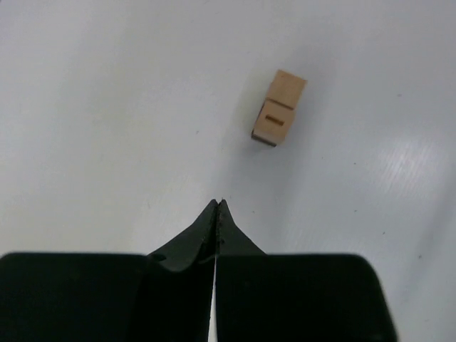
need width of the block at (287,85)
1.1in
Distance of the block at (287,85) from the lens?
10.3in
